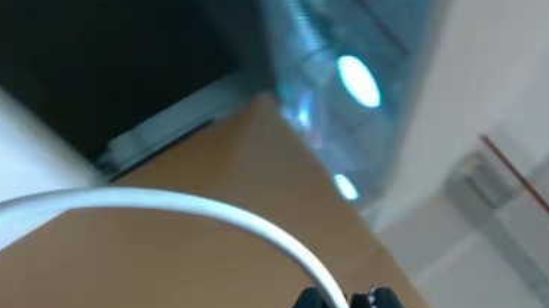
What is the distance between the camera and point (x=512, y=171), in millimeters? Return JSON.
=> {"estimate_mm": 2930}
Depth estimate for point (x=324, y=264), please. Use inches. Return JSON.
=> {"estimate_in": 35.6}
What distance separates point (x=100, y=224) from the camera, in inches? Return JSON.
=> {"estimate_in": 39.0}
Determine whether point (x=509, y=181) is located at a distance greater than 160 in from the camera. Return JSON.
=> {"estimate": false}
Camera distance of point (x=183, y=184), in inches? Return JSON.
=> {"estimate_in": 39.4}
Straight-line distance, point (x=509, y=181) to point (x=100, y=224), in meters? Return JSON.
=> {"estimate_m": 2.740}
